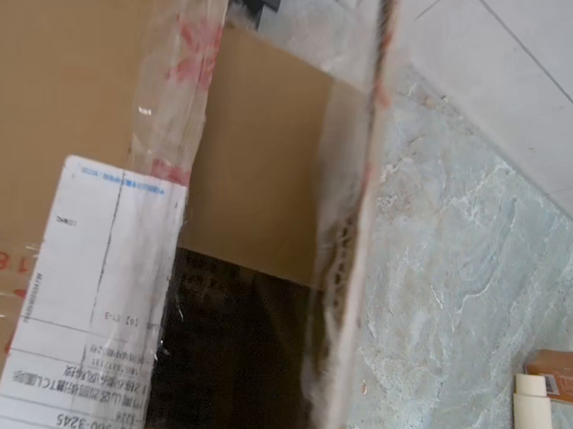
the spot at pixel (110, 320) camera distance	0.132 m
the spot at pixel (140, 238) camera distance	0.143 m
the spot at pixel (50, 426) camera distance	0.116 m
the spot at pixel (469, 83) camera distance	0.507 m
the spot at pixel (284, 245) camera distance	0.180 m
